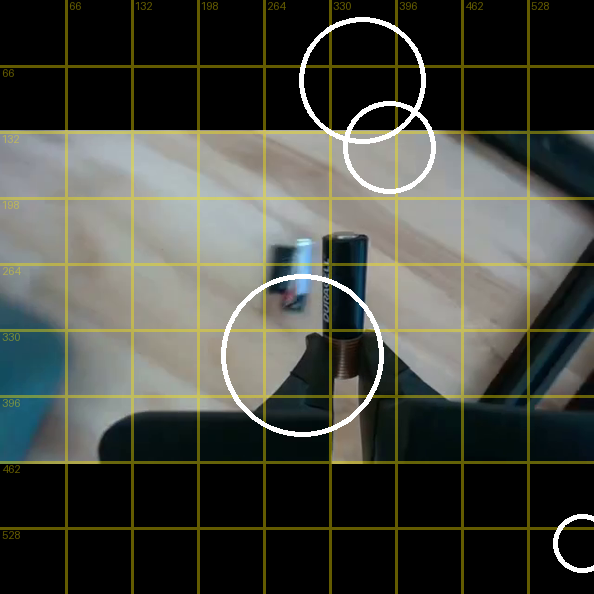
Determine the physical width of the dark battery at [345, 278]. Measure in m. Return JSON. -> {"answer_m": 0.013}
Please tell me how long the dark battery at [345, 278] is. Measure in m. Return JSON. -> {"answer_m": 0.041}
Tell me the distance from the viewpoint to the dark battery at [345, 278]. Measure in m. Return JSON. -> {"answer_m": 0.090}
